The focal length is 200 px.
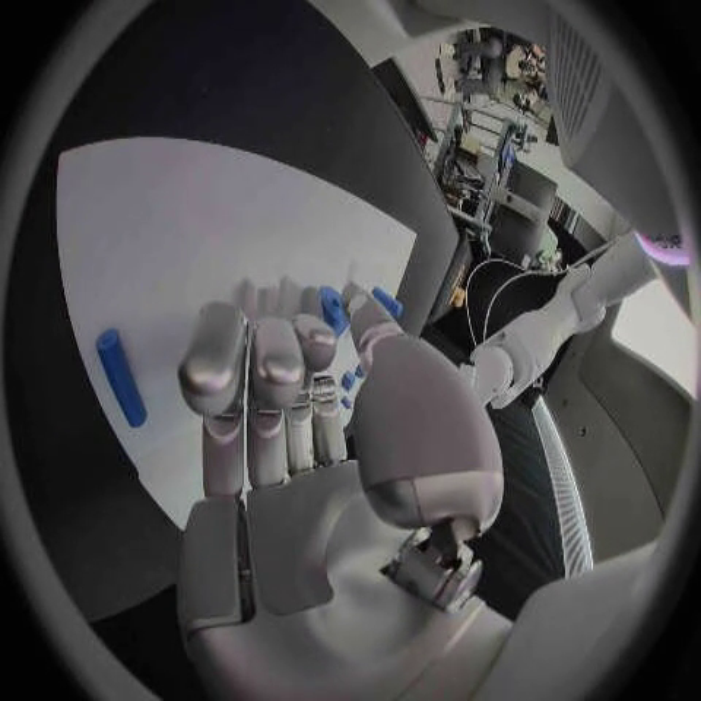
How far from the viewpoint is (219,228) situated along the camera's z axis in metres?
0.09

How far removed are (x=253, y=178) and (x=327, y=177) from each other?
6.2 centimetres

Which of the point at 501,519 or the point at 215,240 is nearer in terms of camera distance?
the point at 215,240

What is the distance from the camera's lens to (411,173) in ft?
0.67

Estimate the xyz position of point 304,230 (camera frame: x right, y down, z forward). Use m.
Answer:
(-0.031, -0.073, 0.137)

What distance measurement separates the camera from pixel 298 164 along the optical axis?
0.353 feet

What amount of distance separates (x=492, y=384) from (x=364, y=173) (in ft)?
1.09

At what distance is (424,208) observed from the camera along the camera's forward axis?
0.27 meters

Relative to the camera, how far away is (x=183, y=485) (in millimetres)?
142

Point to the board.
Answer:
(175, 218)

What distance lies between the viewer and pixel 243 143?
7.7cm

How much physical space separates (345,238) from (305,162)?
2.84 inches

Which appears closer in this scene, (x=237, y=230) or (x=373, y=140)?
(x=237, y=230)

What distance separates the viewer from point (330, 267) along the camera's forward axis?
179 mm

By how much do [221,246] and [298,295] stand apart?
0.247 feet

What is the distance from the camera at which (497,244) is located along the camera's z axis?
0.96m

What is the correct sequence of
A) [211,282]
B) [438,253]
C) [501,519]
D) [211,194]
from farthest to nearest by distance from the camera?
[501,519]
[438,253]
[211,282]
[211,194]

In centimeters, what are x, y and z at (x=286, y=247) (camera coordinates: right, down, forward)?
(-4.3, -6.0, 13.3)
